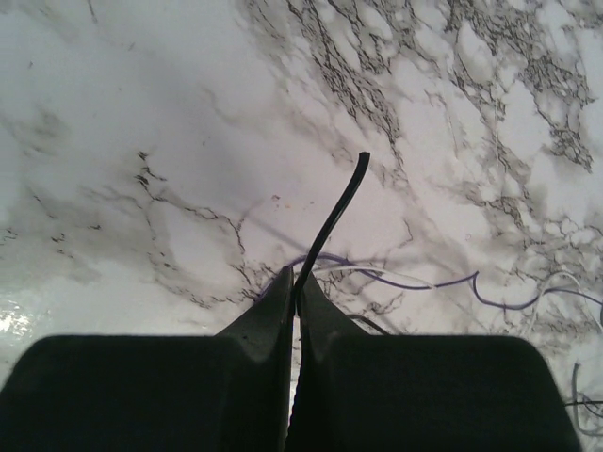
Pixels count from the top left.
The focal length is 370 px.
Operator: Is the point at (561, 419) farther from the camera than the point at (33, 236)?
Robot: no
Operator: Is the point at (80, 34) farther from the camera than the point at (121, 298)?
Robot: no
Operator: Is the point at (470, 89) farther from the camera than the point at (314, 136)?
Robot: yes
Operator: how far away is the point at (223, 51) from the camera in this shot
Use inches. Leave out the unit.
Robot: 6.2
Operator: What is the true 3D distance from the point at (121, 298) to the point at (223, 51) in inches? Leave out the unit.
Robot: 4.6
Operator: Judging from the image, how far is the point at (33, 236) from the point at (80, 34) in inches? Leave out the unit.
Robot: 3.1
Operator: So how far is the point at (470, 89) from the point at (561, 419) in inches? Leave out the unit.
Robot: 9.2
